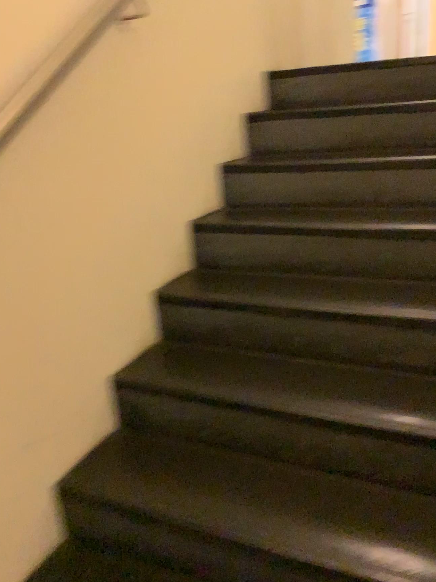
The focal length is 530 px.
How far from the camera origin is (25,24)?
114 centimetres

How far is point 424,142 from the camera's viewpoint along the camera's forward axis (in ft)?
6.61

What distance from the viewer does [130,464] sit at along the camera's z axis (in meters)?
1.42

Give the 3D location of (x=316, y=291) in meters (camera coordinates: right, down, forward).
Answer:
(0.30, 0.00, 1.63)

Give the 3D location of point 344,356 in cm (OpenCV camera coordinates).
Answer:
(36, 18, 150)

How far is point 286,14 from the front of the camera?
253cm

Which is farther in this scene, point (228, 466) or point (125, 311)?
point (125, 311)

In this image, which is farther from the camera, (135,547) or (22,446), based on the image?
(135,547)

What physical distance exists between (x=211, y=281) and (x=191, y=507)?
2.66 ft

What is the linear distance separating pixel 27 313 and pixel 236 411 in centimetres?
59

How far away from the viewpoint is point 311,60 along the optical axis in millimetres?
2547

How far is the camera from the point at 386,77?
87.4 inches

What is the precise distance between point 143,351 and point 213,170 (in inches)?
29.4

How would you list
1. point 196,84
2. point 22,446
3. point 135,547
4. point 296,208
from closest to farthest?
1. point 22,446
2. point 135,547
3. point 196,84
4. point 296,208

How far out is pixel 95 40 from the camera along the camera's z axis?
122 centimetres

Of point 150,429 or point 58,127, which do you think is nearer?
point 58,127

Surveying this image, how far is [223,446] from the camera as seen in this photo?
1448 mm

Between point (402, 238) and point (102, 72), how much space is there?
975 mm

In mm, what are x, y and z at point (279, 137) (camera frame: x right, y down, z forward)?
(251, -630, 2197)

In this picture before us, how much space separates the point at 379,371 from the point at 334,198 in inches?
28.4

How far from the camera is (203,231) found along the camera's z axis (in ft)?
6.23

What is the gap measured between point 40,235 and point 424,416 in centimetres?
98

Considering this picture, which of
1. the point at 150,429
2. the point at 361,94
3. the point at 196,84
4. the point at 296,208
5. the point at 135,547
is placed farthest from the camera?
the point at 361,94
